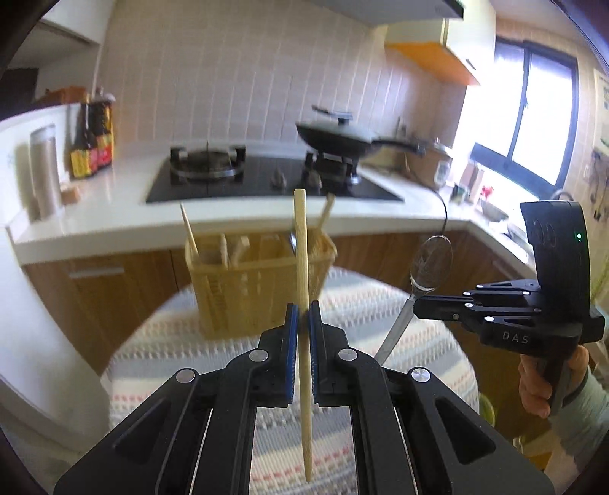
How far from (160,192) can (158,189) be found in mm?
16

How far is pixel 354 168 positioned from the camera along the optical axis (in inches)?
31.57

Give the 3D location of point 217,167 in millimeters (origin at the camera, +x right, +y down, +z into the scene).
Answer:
(-233, -229, 572)

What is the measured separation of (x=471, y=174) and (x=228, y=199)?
1282 millimetres

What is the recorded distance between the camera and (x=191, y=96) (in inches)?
25.67

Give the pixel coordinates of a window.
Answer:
[533, 118]

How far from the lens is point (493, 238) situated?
0.697 meters

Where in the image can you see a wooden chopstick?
(302, 259)

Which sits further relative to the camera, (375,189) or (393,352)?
(375,189)

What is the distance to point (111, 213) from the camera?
33.0 centimetres

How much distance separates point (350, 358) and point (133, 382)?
0.322 meters

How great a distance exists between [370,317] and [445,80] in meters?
1.489

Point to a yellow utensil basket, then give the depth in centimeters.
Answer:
(259, 282), 27.2 centimeters

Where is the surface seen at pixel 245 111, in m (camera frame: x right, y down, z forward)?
(-0.231, -0.555, 0.779)

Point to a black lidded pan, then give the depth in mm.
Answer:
(339, 133), 604 mm

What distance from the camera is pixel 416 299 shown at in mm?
182

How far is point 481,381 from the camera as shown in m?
0.699

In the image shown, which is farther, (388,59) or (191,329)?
(388,59)

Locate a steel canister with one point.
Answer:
[46,168]

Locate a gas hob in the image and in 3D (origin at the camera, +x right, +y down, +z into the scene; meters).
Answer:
(267, 179), at (-0.098, -0.193, 0.593)

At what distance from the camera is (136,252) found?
0.344 m

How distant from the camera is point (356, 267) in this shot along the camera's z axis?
0.652m

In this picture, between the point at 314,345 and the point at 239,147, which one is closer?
the point at 314,345
